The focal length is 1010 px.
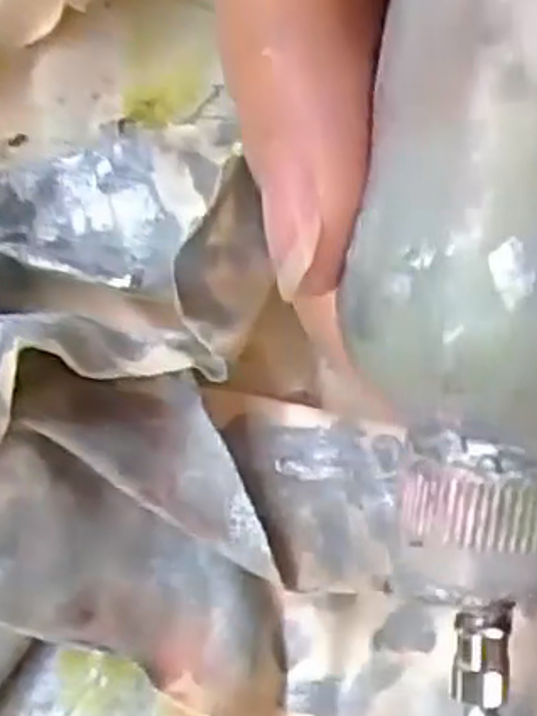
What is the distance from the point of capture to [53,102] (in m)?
0.20

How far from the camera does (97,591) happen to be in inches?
5.54

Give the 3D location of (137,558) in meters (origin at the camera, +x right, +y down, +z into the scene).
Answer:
(-0.019, 0.029, 0.146)

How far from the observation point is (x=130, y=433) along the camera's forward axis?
0.15m

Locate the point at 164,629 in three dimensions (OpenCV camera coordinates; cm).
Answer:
(-1.4, 3.8, 13.8)

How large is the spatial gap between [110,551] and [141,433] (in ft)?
0.06

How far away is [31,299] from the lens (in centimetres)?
16.8

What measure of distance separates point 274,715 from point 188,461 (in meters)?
0.04

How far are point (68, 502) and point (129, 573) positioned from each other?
14mm

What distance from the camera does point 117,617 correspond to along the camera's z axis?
13.8 cm

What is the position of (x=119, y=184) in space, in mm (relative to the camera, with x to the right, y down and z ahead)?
(-24, -28, 170)

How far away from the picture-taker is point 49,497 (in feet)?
0.49

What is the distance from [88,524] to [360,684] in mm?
46

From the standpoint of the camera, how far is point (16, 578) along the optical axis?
0.14 metres

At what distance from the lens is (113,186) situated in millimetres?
171

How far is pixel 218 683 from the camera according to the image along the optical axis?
0.13 metres
